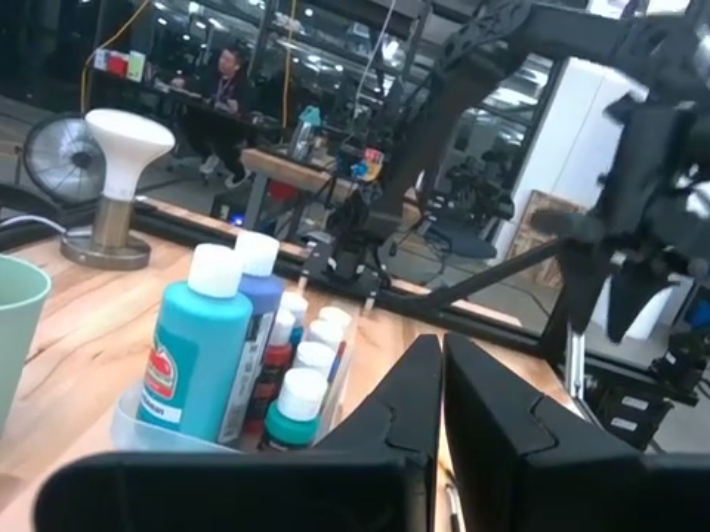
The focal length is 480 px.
**Question:** What depth would a depth sensor at the camera report for the spot at (76, 24)? A rough figure will do.
**Answer:** Somewhere near 146 inches.

**Question:** depth of the spot at (666, 374)
A rough figure will do.
**Answer:** It's about 30 inches away.

**Question:** How far back from the lens is the spot at (157, 430)? A rough figure will do.
**Answer:** The spot at (157, 430) sits about 11 inches away.

**Question:** How far does the spot at (126, 83) lie from the point of view of this shot? A rough figure will do.
**Answer:** About 145 inches.

**Question:** How far away from the viewer does the spot at (48, 336) sit? A rough figure will do.
**Answer:** Around 17 inches.

